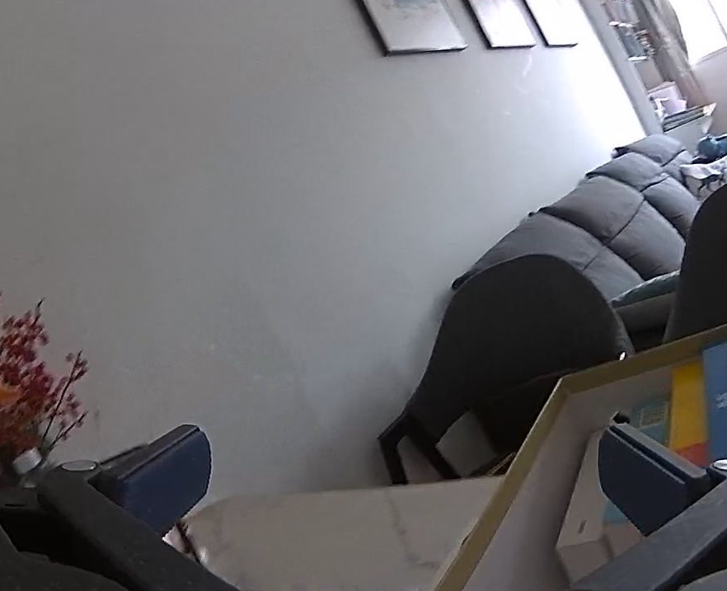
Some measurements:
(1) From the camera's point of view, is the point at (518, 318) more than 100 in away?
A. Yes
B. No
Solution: B
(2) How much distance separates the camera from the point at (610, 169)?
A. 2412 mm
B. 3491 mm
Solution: A
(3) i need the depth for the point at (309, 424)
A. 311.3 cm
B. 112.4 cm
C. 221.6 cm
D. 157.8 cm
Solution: B
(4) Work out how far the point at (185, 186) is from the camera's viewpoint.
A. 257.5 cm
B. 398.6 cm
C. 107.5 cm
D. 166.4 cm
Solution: C
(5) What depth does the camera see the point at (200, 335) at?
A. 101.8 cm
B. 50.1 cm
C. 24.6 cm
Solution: A
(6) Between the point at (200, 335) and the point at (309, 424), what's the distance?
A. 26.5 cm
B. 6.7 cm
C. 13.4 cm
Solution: A
